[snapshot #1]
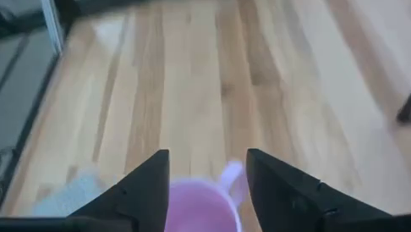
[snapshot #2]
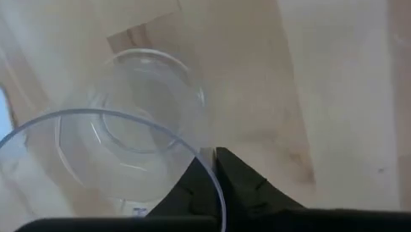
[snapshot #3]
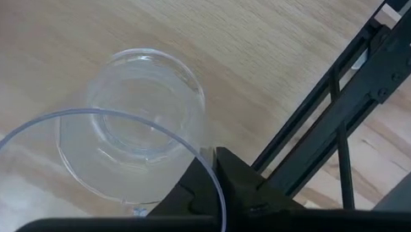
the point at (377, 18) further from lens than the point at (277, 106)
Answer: Yes.
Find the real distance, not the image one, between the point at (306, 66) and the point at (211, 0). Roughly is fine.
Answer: 65 mm.
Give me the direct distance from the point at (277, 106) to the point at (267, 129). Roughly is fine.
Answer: 15 mm.
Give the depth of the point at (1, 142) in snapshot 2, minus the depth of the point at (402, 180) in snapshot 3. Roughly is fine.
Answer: -199 mm.
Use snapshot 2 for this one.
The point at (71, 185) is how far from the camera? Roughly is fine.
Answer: 192 mm.
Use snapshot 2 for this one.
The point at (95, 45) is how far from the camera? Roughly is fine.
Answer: 143 mm.
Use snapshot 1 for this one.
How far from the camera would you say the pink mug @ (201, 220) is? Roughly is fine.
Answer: 272 mm.
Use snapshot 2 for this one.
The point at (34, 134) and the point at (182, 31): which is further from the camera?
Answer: The point at (34, 134).
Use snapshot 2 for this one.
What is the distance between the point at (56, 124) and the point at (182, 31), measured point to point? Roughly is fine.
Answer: 101 mm.
